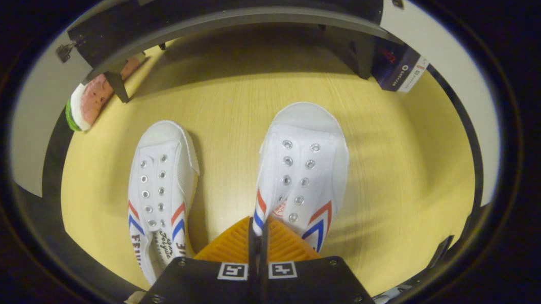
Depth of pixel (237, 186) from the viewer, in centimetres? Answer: Approximately 16.1 centimetres.
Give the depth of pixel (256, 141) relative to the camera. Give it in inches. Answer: Estimated at 7.2 inches.
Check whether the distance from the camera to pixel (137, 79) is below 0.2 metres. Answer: Nope.
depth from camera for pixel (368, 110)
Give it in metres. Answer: Somewhere near 0.202 metres.
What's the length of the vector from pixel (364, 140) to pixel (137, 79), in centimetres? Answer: My estimate is 45.9 centimetres.
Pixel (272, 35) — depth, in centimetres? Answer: Somewhere near 29.7 centimetres.
